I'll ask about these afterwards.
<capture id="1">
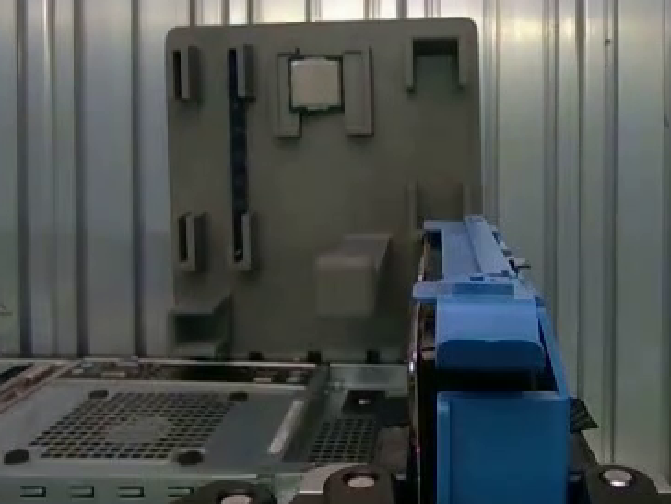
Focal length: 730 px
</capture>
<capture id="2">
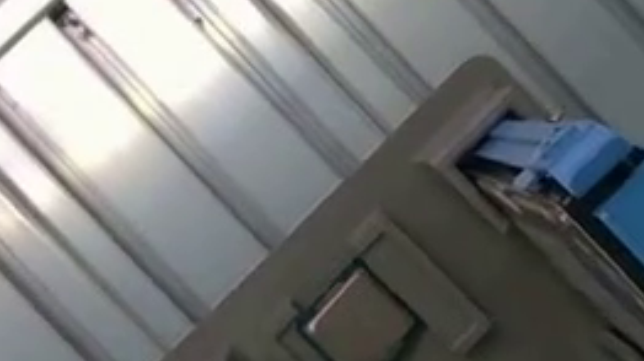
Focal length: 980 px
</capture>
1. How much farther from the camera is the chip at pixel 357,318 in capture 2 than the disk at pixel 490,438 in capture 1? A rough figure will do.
10 in
